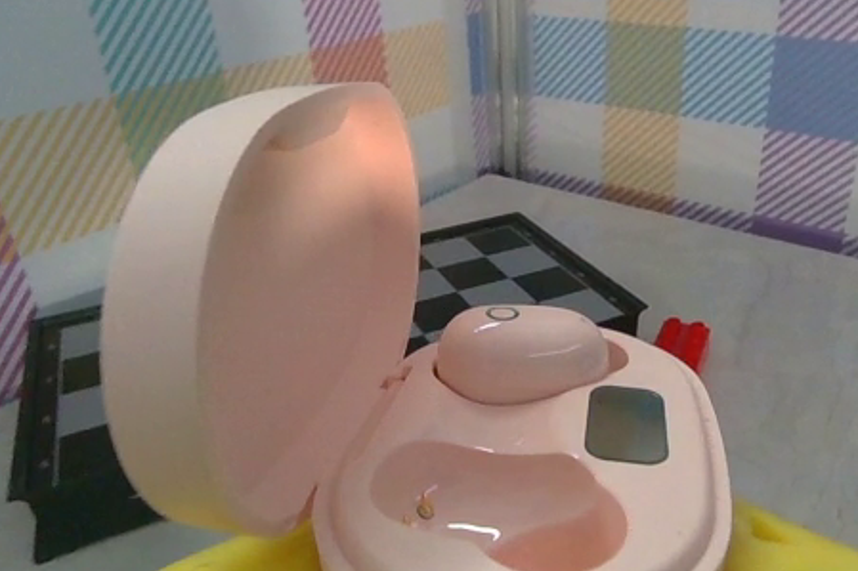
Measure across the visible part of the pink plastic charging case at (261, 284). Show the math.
Physical size ≈ 3.8 cm
Opposite edges: (230, 532), (286, 88)
Size in the image = sqrt((286 - 230)^2 + (532 - 88)^2) = 448 px
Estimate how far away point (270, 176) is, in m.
0.07
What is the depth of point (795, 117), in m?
0.70
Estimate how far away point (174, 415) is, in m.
0.05
